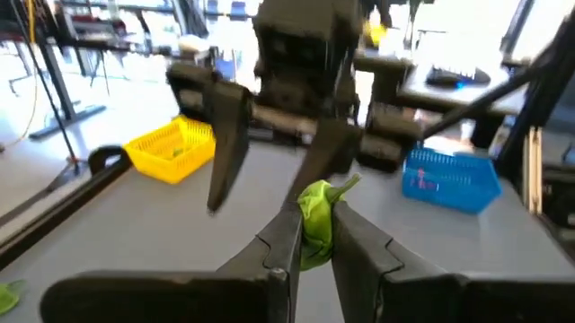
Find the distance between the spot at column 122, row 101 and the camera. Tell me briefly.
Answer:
2.93 m from the camera.
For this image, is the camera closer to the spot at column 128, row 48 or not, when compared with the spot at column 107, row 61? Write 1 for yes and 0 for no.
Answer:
1
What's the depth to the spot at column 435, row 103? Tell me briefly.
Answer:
About 0.81 m.
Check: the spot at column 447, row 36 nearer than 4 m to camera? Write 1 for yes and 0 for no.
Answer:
1
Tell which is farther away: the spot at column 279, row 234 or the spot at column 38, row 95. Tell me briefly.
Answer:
Looks like the spot at column 38, row 95.
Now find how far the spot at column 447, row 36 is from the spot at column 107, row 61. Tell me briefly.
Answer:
Around 3.67 m, point to point.
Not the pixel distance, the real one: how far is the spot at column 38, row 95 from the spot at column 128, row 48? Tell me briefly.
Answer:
approx 1.67 m
